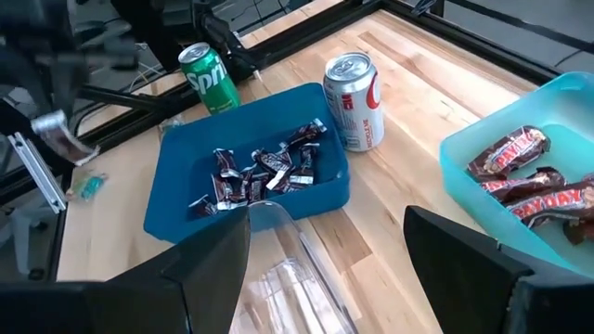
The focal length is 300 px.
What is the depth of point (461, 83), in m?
0.451
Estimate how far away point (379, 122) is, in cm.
38.8
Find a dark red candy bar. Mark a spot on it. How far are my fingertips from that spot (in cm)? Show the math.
Where the fingertips would meet: pixel (332, 218), depth ≈ 10.9 cm
Dark red candy bar: pixel (516, 149), depth ≈ 32.6 cm
Ahead = object depth − fingertip depth = 32.6 − 10.9 = 21.7 cm
Right of the fingertips ≈ 22.2 cm
Down from the fingertips ≈ -3.7 cm
Straight-line distance = √(ahead² + right² + down²) = √(21.7² + 22.2² + (-3.7)²) = 31.3 cm
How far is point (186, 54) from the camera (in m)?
0.487
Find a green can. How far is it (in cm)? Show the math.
Position in the image: (202, 68)
Opposite edges: (193, 87), (226, 69)
Apparent span = √((226 − 193)² + (87 − 69)²) = 38 px
Real span ≈ 6.1 cm
Distance = focal length × real span ÷ apparent span = 300 × 6.1 ÷ 38 = 48.2 cm
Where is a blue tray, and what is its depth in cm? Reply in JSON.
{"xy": [251, 128], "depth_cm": 47.3}
